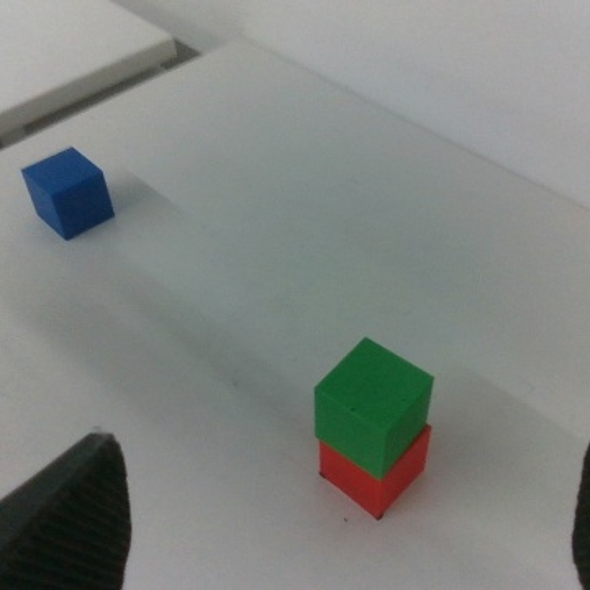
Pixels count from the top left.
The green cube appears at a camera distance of 41.4 cm.
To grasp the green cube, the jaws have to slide right.
